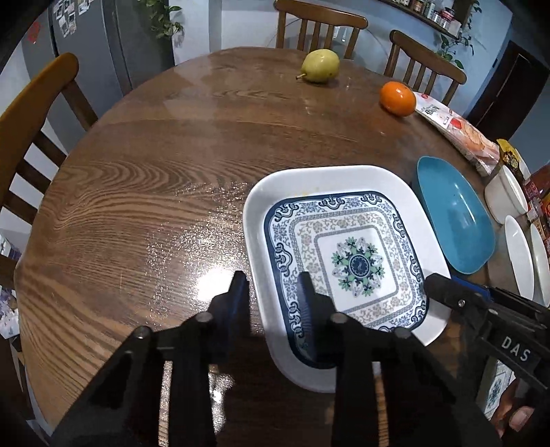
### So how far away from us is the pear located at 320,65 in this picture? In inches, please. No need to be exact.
9 inches

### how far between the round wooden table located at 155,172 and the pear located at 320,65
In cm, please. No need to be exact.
26 centimetres

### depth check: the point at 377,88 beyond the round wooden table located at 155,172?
yep

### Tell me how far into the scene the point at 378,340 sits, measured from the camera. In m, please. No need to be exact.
0.07 metres

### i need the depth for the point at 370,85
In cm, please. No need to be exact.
31 centimetres

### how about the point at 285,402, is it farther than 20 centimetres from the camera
nope

